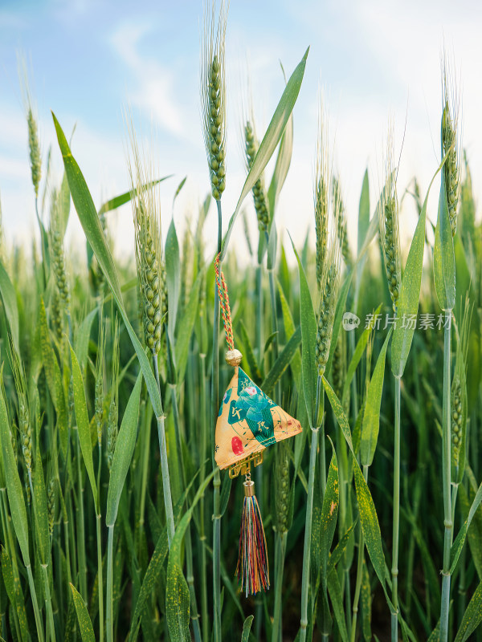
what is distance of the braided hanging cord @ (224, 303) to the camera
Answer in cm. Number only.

43.0

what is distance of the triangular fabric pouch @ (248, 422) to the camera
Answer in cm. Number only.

41.8

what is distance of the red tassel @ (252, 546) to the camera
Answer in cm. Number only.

44.6

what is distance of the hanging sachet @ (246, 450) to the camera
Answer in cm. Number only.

41.3

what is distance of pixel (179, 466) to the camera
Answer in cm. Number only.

52.9

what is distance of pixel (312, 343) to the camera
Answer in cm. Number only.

44.7

